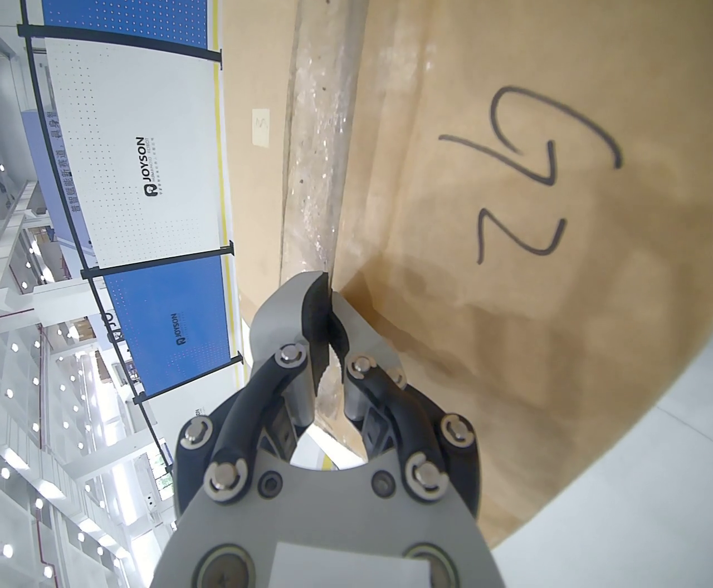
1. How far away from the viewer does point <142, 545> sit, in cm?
478.3 cm.
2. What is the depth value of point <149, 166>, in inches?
73.5 in.
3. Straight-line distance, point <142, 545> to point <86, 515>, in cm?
132.5 cm.
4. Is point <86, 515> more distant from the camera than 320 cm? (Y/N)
Y.
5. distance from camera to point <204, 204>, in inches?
89.7 in.
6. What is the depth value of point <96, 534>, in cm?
493.4 cm.
